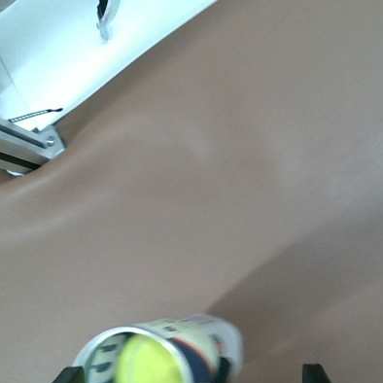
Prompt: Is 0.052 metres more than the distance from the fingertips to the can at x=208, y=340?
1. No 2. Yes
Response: 1. No

